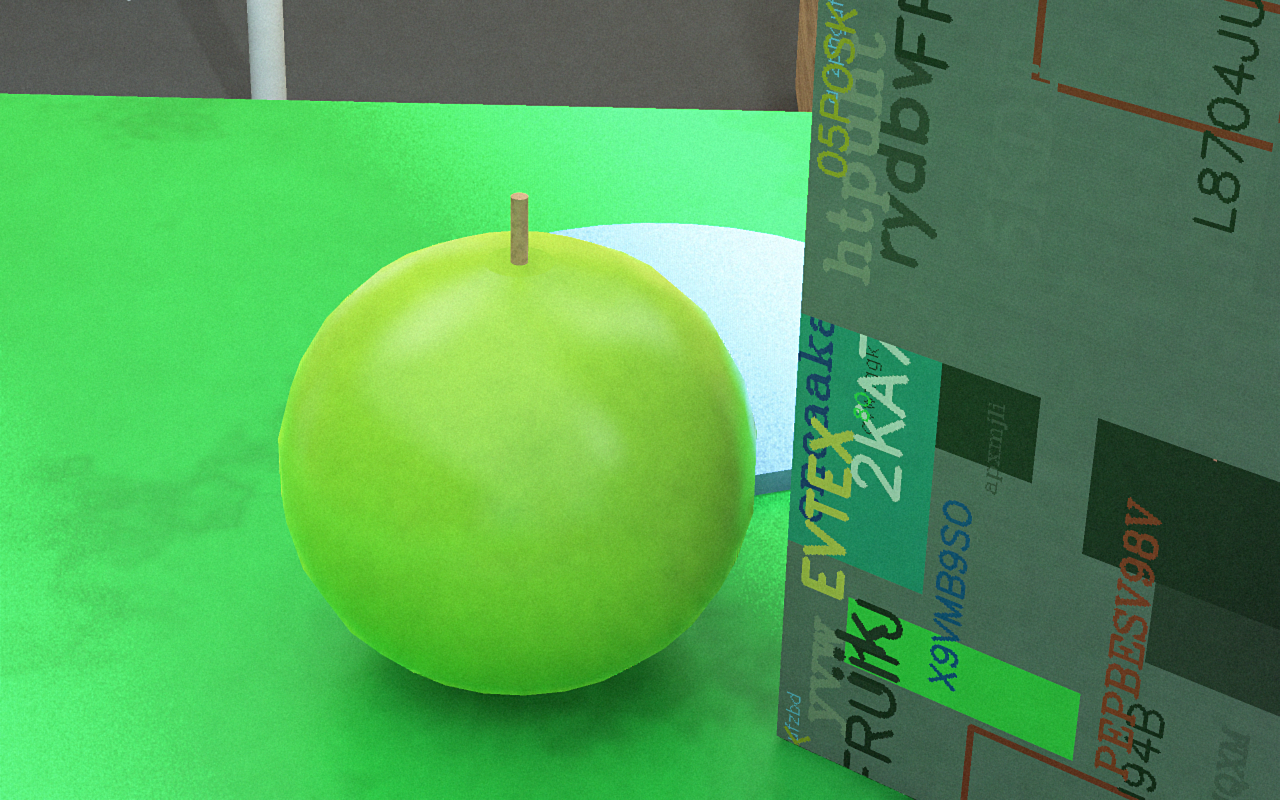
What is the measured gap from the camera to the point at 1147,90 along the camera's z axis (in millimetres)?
312

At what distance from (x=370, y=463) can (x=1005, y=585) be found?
8.8 cm

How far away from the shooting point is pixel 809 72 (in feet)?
6.927

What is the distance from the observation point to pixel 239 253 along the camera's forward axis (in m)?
0.532

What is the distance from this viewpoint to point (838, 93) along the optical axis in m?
0.340

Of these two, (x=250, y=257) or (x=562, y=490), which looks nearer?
(x=562, y=490)

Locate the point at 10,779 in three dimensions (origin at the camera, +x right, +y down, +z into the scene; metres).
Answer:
(-0.089, 0.054, 0.378)

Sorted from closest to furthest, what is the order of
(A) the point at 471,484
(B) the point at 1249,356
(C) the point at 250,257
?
(B) the point at 1249,356 < (A) the point at 471,484 < (C) the point at 250,257

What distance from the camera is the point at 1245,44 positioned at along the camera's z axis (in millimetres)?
302

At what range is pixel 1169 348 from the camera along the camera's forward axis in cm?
32.3

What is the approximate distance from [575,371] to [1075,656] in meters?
0.077

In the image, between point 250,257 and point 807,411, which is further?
point 250,257

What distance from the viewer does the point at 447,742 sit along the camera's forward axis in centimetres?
38.8

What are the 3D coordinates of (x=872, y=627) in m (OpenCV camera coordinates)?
(0.032, 0.031, 0.370)

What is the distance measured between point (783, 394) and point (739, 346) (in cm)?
2.0

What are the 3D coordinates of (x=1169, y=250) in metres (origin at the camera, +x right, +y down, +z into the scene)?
(0.063, -0.018, 0.318)

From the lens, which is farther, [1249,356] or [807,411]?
[807,411]

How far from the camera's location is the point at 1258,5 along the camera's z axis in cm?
29.9

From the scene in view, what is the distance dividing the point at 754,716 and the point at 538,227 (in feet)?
0.575

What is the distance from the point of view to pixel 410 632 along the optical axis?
1.226 ft

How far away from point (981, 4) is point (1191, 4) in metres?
0.028

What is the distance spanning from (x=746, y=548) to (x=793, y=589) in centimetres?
6.1

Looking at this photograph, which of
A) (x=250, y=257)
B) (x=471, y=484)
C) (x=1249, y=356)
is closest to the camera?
(x=1249, y=356)
